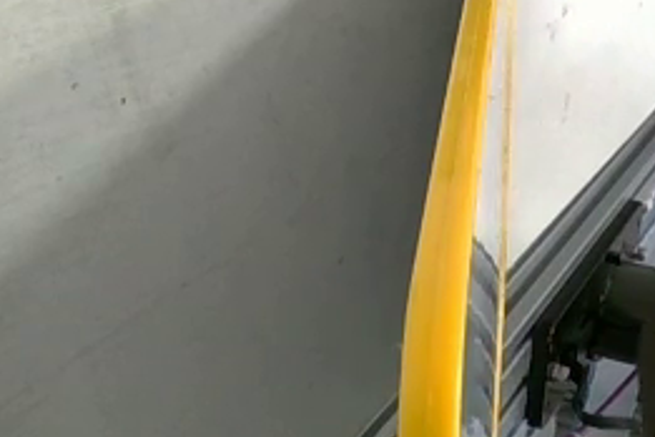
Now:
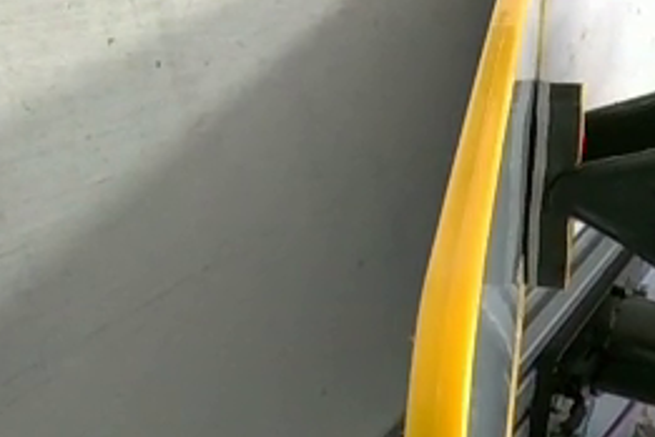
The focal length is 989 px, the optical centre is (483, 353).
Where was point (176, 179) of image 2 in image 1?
[147, 203]
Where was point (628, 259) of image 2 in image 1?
[624, 224]
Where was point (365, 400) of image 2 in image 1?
[351, 389]
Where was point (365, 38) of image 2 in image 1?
[330, 46]
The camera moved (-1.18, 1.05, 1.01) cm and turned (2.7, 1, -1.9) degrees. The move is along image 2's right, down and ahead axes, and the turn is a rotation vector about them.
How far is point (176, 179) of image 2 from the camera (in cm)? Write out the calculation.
Match in image 1: (147, 203)
Lens distortion: small
With the camera's turn undone = (147, 203) rotated by (-2.7, -1, 1.9) degrees = (134, 238)
Parallax in y = 238 - 179 = 59 px
Pixels from centre = 238 - 353 = -115 px
Depth = (focal length * move down - pixels from centre * move ahead) / parallax = (989 * 1.05 - (-115) * 1.01) / 59 = (1038.45 - (-116.15)) / 59 = 1154.6 / 59 = 19.6 cm
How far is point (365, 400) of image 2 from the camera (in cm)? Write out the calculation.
Match in image 1: (351, 389)
Lens distortion: small
With the camera's turn undone = (351, 389) rotated by (-2.7, -1, 1.9) degrees = (331, 431)
Parallax in x = 331 - 365 = -34 px
Pixels from centre = 331 - 483 = -152 px
Depth = (focal length * move right - pixels from centre * move ahead) / parallax = (989 * (-1.18) - (-152) * 1.01) / (-34) = (-1167.02 - (-153.52)) / (-34) = -1013.5 / (-34) = 29.8 cm
